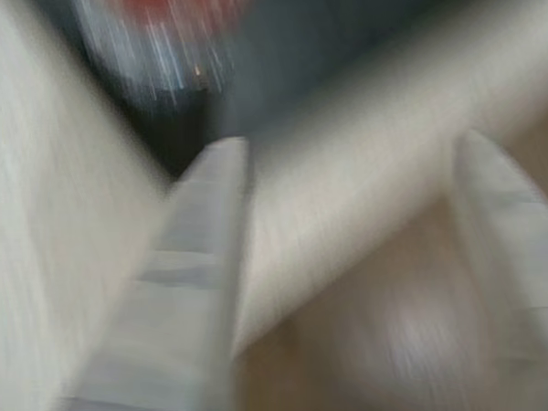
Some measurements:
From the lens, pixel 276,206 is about 11 in away.
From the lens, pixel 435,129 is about 12 in away.
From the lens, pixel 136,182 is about 10 in away.
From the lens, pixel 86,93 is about 11 in away.
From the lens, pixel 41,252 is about 10 in away.
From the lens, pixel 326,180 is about 11 in away.
